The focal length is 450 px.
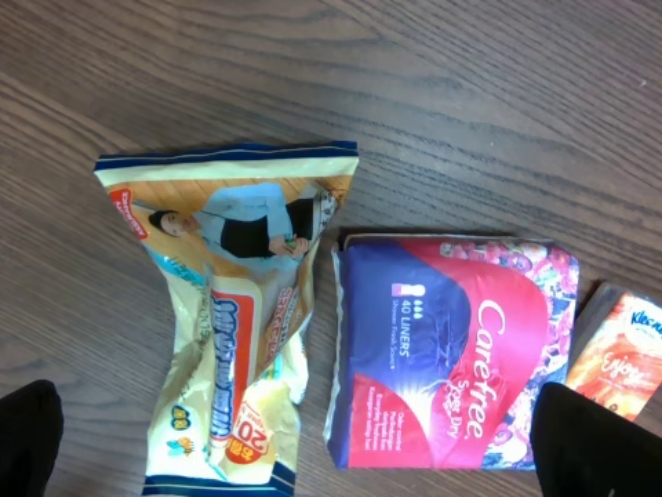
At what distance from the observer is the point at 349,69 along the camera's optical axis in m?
0.27

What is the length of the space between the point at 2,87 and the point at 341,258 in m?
0.23

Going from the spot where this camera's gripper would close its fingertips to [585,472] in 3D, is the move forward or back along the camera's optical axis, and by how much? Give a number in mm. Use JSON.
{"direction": "back", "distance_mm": 18}

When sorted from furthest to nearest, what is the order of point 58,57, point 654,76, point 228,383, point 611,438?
point 654,76
point 58,57
point 228,383
point 611,438

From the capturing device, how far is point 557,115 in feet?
0.91

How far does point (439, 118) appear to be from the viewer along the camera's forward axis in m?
0.27

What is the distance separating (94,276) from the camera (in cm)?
27.8

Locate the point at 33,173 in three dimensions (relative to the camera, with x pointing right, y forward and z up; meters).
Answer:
(-0.187, 0.264, 0.047)

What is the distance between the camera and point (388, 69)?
0.876 ft

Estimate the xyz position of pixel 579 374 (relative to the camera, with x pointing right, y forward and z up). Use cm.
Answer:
(14.7, 27.8, -7.5)

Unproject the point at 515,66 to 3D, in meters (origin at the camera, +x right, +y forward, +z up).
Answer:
(0.106, 0.271, 0.106)

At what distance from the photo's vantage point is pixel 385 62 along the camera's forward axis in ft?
0.87

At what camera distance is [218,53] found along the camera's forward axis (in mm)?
260

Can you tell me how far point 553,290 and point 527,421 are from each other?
162mm

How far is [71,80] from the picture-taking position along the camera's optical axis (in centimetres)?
25.7

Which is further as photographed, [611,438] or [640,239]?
[640,239]

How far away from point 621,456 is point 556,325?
7.24 inches

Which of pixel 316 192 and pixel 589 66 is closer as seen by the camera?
pixel 316 192

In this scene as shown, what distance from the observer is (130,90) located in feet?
0.85

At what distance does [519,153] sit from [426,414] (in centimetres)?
16.2

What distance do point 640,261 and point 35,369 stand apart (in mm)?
403

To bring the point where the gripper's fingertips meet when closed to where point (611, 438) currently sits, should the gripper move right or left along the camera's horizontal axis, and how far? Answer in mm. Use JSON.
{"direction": "right", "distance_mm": 54}

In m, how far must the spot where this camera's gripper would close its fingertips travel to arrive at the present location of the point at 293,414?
0.19

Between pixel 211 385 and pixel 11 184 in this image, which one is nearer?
pixel 211 385

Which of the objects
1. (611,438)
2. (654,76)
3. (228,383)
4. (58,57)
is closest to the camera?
(611,438)

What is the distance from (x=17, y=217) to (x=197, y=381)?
0.16 meters

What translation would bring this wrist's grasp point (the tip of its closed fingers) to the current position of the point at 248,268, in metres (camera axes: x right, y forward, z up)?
(-0.029, 0.111, 0.025)
